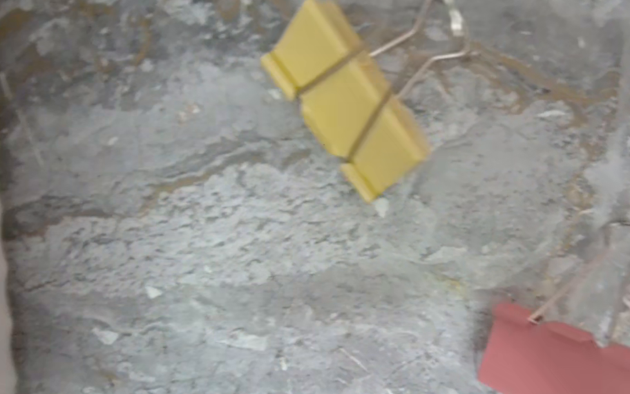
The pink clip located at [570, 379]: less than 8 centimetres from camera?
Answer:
no
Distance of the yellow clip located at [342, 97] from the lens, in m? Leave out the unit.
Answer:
0.142
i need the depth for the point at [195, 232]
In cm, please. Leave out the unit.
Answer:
16.0
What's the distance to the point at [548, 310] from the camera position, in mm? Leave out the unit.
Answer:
153
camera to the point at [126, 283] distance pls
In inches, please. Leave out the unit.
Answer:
6.4
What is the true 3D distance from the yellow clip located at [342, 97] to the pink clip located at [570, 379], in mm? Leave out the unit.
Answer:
102
